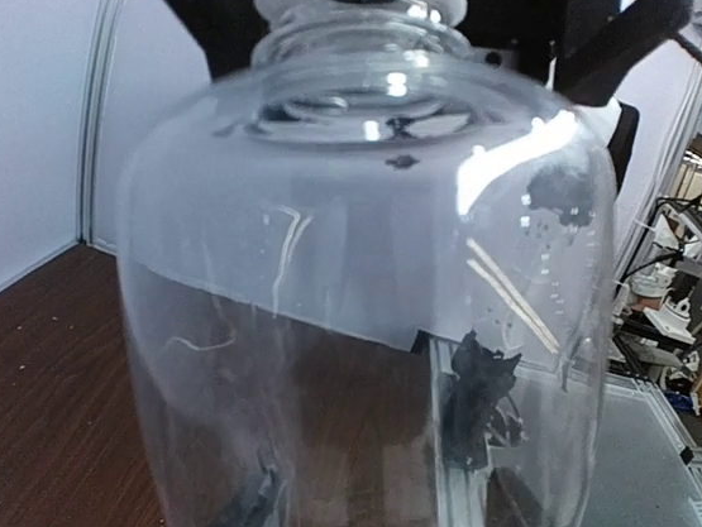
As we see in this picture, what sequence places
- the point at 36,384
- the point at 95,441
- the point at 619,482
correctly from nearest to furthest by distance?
the point at 95,441 → the point at 36,384 → the point at 619,482

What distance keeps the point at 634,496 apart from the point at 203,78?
3.112ft

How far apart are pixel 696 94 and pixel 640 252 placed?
0.300 m

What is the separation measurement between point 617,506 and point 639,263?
16.36 inches

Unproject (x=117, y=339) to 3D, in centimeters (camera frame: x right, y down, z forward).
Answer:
(-33.3, 10.5, 53.7)

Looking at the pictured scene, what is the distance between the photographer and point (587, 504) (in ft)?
1.468

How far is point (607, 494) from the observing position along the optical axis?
0.466 meters

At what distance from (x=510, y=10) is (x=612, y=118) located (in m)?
0.307

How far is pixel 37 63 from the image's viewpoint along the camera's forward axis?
0.503 meters

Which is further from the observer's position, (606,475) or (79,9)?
(79,9)

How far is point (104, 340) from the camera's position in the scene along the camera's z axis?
0.525 meters

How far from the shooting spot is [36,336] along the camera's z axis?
1.577ft

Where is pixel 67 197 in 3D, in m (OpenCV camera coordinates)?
(-0.548, -0.127, 0.695)

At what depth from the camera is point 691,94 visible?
0.516 m

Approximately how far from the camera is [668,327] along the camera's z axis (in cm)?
102.9

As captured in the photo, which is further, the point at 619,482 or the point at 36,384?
the point at 619,482

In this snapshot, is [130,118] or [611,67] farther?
[130,118]

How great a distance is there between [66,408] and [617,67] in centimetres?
55.6

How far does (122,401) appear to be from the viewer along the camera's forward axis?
1.458 feet

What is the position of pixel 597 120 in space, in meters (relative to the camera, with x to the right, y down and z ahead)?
(0.231, -0.137, 0.340)

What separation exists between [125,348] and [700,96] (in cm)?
97.9

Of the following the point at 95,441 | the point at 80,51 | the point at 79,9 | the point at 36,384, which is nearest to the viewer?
the point at 95,441

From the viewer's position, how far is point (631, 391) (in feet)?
2.425
